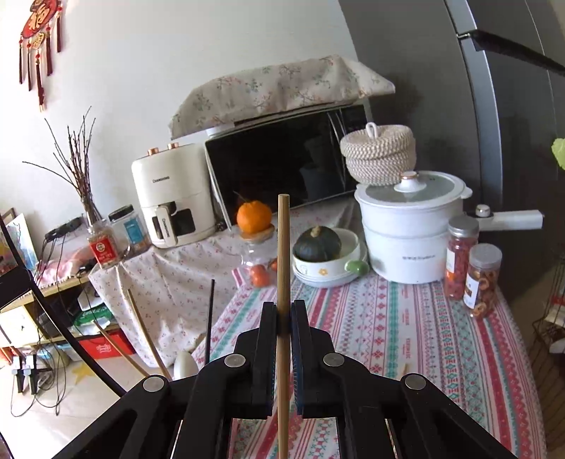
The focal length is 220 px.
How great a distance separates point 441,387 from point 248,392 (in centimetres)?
34.9

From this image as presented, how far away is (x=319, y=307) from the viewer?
51.3 cm

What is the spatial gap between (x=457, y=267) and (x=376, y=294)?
174mm

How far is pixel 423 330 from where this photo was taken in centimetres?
37.6

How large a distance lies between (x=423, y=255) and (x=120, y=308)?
2.996 ft

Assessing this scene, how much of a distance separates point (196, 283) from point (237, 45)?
2.938ft

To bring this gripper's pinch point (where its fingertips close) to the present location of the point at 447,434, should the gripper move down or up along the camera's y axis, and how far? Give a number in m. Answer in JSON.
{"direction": "down", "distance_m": 0.017}

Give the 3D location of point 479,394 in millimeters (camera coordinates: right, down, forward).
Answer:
(264, 212, 230)

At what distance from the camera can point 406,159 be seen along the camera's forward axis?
48.3 cm

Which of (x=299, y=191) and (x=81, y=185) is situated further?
(x=81, y=185)

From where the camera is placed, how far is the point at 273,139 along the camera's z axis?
2.138ft

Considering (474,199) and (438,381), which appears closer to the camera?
(438,381)

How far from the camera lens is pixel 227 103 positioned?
0.570 m

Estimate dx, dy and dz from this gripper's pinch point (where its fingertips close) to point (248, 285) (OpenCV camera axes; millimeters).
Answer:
(-90, 85, 522)

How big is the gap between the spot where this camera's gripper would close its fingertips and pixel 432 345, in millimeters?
346

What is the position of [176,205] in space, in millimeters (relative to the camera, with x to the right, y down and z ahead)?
(-315, -94, 716)

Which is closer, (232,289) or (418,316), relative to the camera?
(418,316)

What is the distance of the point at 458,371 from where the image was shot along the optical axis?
0.916 feet

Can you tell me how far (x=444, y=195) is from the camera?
401mm

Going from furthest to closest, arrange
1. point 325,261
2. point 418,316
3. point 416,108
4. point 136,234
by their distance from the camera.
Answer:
point 136,234
point 416,108
point 325,261
point 418,316

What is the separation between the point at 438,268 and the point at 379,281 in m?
0.134

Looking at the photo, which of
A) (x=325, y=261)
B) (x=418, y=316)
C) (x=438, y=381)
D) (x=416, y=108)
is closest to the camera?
(x=438, y=381)

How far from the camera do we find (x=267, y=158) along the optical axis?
0.668m

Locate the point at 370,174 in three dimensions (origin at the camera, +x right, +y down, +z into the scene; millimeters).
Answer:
(182, -133, 517)

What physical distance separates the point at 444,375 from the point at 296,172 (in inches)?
23.43

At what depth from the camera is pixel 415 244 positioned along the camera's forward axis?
1.420 ft

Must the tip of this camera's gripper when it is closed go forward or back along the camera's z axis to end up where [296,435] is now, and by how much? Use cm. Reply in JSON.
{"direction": "forward", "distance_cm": 14.6}
